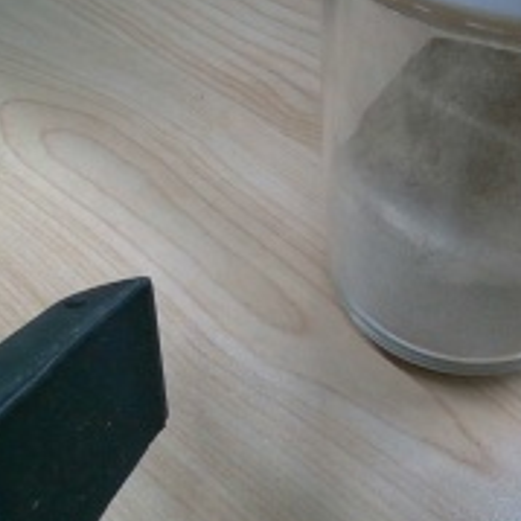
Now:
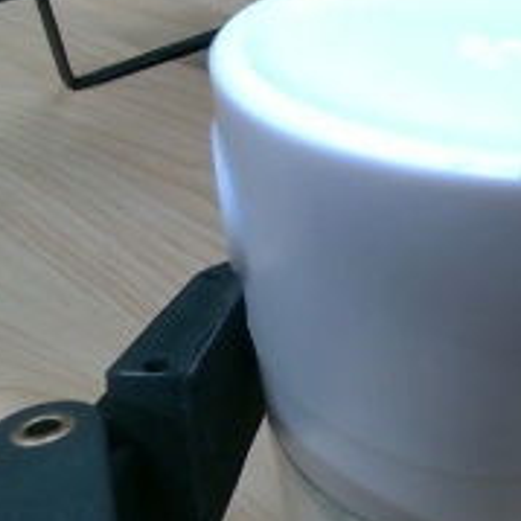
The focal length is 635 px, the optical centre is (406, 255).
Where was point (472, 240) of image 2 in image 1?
out of view
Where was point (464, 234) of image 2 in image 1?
out of view
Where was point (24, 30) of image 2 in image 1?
out of view
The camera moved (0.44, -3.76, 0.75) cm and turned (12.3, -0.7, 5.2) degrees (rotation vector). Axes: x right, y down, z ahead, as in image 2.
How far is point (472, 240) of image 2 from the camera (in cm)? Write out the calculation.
Match in image 1: out of view, so can't triangulate
Depth by eye ≈ 5.0 cm
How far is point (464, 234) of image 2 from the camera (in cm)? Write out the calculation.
Match in image 1: out of view, so can't triangulate
Depth by eye ≈ 5.0 cm
